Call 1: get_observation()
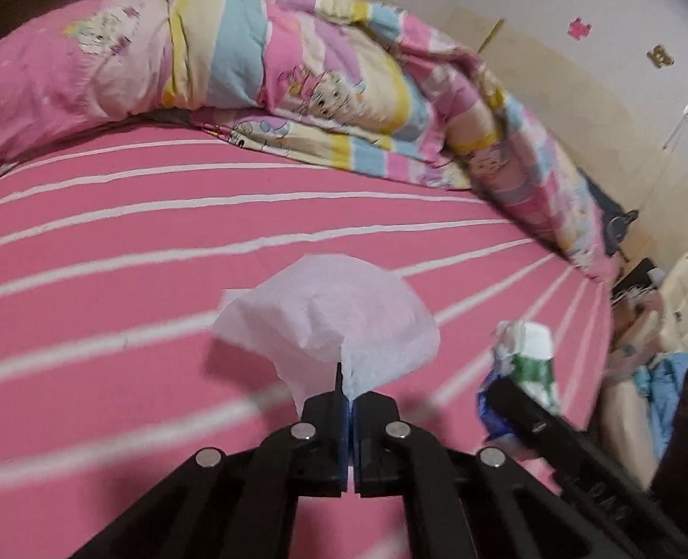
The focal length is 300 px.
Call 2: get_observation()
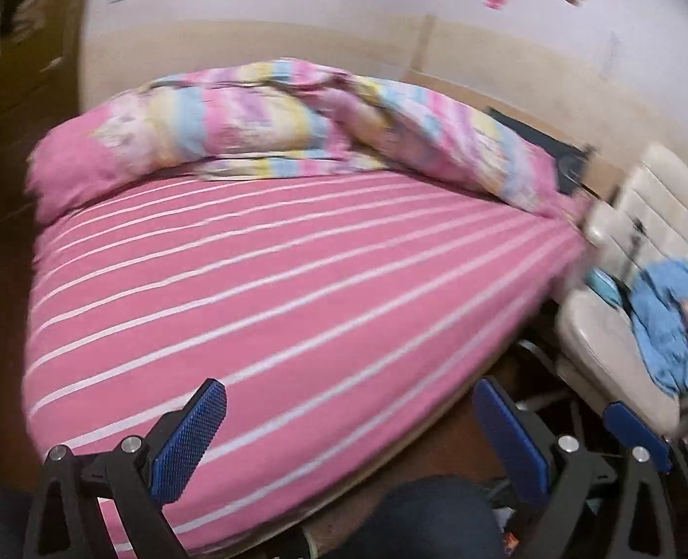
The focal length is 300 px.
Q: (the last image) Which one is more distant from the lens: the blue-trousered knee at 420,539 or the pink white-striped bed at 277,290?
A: The pink white-striped bed
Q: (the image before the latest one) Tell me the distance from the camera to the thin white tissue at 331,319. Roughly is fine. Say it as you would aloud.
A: One hundred twenty millimetres
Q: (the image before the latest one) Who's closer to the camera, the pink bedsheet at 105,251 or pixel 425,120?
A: The pink bedsheet at 105,251
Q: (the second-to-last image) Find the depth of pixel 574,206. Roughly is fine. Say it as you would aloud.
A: Six hundred forty-one millimetres
